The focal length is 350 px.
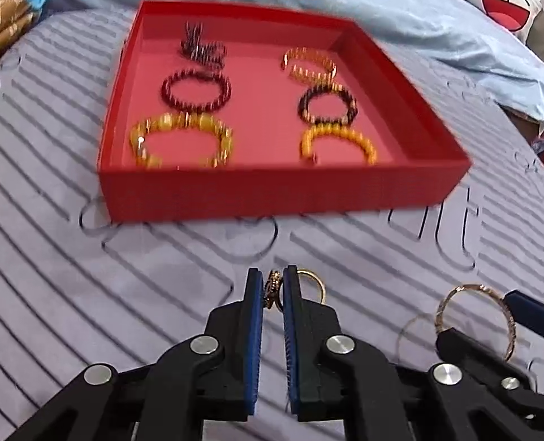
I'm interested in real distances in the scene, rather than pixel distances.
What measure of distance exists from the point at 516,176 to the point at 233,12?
358 mm

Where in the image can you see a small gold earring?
(272, 293)

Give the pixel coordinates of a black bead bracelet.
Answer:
(327,104)

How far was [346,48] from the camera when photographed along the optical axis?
364 mm

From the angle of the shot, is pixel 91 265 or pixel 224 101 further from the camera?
pixel 224 101

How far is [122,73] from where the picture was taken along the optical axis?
0.206m

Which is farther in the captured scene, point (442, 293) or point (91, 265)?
point (442, 293)

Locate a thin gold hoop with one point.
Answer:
[310,285]

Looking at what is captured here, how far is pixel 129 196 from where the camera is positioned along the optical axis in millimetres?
171

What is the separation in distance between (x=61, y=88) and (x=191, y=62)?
128 mm

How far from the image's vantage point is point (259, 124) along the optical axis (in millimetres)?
270

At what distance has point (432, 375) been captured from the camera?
0.067 metres

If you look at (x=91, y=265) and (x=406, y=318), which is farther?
(x=406, y=318)

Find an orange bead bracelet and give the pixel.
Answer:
(338, 145)

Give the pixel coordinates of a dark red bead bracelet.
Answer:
[195, 90]

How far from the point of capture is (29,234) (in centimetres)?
17.2

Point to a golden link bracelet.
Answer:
(310, 65)

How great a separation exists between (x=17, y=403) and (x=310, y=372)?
0.499 feet

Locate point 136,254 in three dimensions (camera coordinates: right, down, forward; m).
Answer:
(-0.076, 0.020, 0.185)

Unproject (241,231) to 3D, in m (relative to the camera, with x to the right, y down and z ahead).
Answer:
(-0.018, 0.007, 0.209)

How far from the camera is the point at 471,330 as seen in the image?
20.0 cm

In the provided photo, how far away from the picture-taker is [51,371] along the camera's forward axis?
0.446 ft

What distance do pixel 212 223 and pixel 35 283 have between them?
0.112 metres
